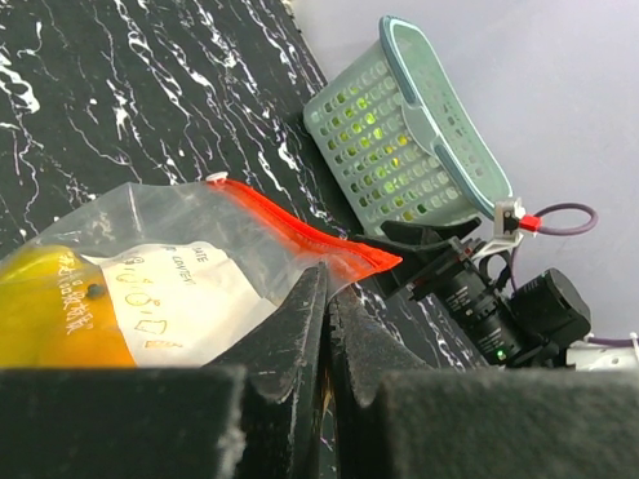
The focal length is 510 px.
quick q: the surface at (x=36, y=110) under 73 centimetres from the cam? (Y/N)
Y

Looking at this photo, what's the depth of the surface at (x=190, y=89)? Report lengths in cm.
54.1

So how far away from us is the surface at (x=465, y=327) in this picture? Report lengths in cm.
55.4

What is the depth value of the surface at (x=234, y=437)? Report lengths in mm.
37

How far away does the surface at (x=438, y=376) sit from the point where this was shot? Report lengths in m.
0.034

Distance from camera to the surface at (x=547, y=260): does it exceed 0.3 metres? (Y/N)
Y

